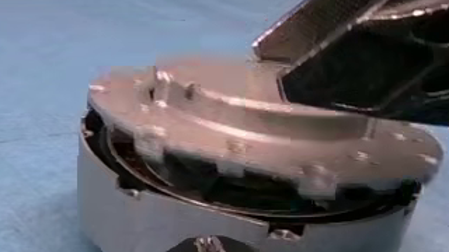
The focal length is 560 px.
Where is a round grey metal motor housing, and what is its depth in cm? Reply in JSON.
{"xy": [319, 192], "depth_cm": 10.8}
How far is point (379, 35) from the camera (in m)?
0.09
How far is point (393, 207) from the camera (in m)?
0.12
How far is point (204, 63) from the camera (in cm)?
13.9
